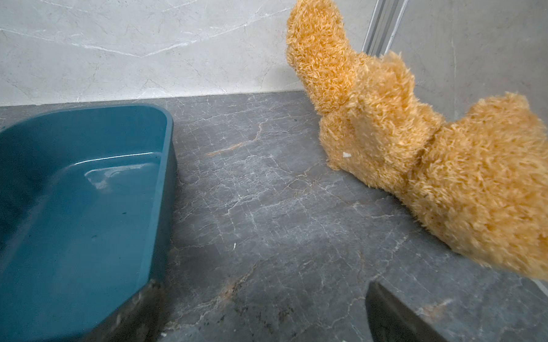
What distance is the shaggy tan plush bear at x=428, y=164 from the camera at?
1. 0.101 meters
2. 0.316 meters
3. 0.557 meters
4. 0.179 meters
4
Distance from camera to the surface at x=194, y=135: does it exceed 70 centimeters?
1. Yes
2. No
2
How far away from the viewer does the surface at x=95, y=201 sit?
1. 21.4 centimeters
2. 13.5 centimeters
1
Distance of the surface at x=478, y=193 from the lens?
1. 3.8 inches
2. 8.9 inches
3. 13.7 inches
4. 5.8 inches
4
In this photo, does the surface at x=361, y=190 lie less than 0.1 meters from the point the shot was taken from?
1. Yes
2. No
2
